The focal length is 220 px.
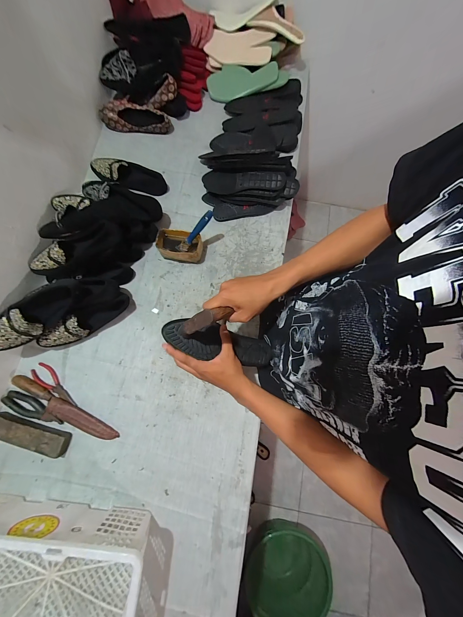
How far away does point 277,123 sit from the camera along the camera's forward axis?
0.763m

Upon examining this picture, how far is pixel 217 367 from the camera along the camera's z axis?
1.374ft

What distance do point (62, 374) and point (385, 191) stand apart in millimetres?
2056

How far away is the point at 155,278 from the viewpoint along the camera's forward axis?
668 mm

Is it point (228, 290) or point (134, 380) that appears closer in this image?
point (228, 290)

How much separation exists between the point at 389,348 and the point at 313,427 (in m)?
0.206

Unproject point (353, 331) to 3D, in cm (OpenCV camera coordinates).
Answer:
(15.2, 2.9, 28.2)

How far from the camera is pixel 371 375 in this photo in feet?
0.782

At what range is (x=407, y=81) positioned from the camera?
1.069 meters

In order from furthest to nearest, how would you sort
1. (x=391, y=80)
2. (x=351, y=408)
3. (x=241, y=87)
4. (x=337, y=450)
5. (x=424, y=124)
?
(x=424, y=124)
(x=391, y=80)
(x=241, y=87)
(x=337, y=450)
(x=351, y=408)

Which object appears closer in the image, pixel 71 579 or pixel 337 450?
pixel 337 450

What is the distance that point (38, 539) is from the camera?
15.54 inches

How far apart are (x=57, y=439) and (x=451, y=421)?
74.9 cm

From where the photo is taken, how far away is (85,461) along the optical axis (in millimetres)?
558

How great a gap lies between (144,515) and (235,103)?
1.296 m

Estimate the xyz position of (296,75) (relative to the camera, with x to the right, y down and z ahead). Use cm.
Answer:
(24.8, -90.0, 86.7)

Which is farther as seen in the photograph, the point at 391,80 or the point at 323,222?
the point at 323,222

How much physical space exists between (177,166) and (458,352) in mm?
858

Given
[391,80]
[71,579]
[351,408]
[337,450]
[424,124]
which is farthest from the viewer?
[424,124]

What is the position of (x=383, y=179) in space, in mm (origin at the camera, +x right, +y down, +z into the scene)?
(994, -847, 1491)

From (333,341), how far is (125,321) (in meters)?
0.558

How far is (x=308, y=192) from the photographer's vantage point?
156.1 centimetres

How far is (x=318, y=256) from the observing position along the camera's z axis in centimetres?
38.6
